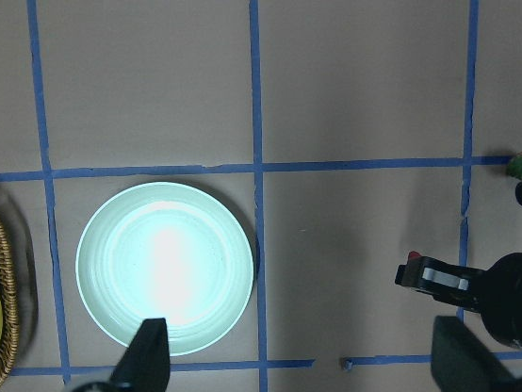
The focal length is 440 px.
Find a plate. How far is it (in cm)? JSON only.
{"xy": [164, 252], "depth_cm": 50.2}
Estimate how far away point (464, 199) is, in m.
0.51
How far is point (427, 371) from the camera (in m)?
0.54
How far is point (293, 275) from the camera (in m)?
0.52
